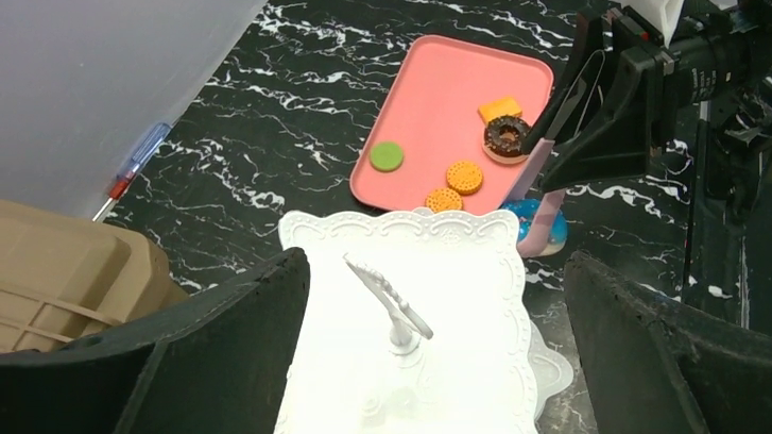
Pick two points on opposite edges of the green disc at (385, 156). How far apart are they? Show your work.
Real size: about 4.6 cm
Opposite edges: (369, 156), (404, 156)
Apparent size = 404 - 369 = 35 px
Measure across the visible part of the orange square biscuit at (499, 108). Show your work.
Real size: about 5.8 cm
Opposite edges: (479, 113), (519, 105)
Apparent size = sqrt((519 - 479)^2 + (113 - 105)^2) = 41 px
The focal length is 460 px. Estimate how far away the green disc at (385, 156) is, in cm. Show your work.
Depth = focal length * real size / apparent size = 460 * 4.6 / 35 = 60.5 cm
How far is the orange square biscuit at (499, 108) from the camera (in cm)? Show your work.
Depth = focal length * real size / apparent size = 460 * 5.8 / 41 = 65.1 cm
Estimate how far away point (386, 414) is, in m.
0.236
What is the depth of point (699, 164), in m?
0.630
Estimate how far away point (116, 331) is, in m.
0.082
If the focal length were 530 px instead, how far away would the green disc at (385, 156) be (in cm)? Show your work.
Depth = focal length * real size / apparent size = 530 * 4.6 / 35 = 69.7 cm
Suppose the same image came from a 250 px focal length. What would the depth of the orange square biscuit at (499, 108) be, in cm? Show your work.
Depth = focal length * real size / apparent size = 250 * 5.8 / 41 = 35.4 cm
